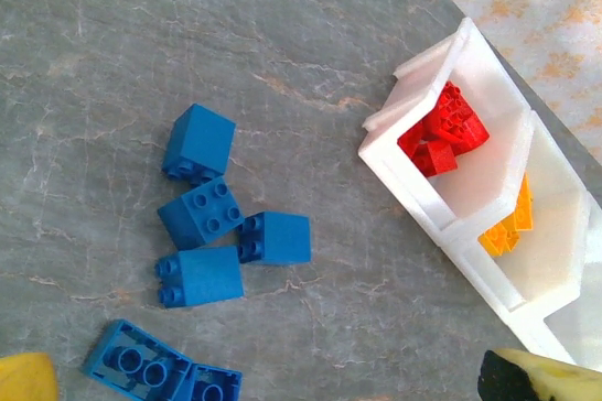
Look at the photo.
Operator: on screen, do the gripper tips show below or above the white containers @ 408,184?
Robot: below
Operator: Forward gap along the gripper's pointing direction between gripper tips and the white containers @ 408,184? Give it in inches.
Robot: 10.9 inches
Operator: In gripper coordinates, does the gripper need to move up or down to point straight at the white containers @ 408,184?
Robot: down
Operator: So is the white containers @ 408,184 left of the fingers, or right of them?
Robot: right
